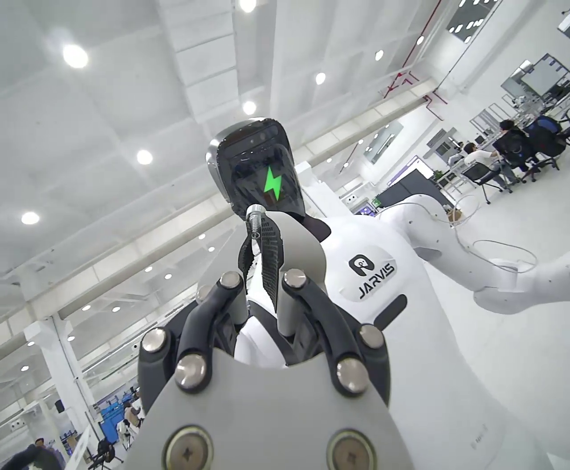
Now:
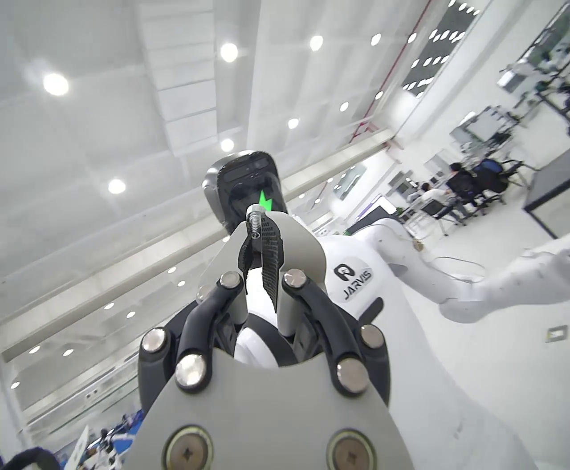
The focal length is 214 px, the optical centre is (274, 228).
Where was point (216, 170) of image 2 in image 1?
[217, 143]
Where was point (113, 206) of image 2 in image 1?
[143, 176]
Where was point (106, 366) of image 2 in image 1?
[150, 320]
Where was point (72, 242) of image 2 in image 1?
[110, 212]
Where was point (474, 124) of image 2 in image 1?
[530, 75]
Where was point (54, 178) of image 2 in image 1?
[85, 152]
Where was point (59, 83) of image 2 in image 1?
[78, 55]
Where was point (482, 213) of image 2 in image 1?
[531, 179]
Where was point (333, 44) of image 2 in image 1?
out of view
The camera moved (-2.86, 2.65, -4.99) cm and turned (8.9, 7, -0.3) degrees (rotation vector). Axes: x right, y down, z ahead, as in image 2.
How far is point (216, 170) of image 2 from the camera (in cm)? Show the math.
Match in image 1: (217, 143)
Lens distortion: small
Without the rotation = (217, 143) rotated by (-8.9, -7, 0.3) degrees = (192, 177)
Parallax in x = 192 − 216 = -24 px
Pixels from centre = 192 − 274 = -82 px
Depth = (focal length × move right − pixels from centre × move ahead) / parallax = (214 × (-2.86) − (-82) × (-4.99)) / (-24) = (-612.04 − 409.18) / (-24) = -1021.22 / (-24) = 42.6 cm
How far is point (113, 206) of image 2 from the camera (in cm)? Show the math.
Match in image 1: (143, 176)
Lens distortion: small
Without the rotation = (143, 176) rotated by (-8.9, -7, 0.3) degrees = (108, 206)
Parallax in x = 108 − 113 = -5 px, too small to triangulate
Depth by eye ≈ 364.2 cm
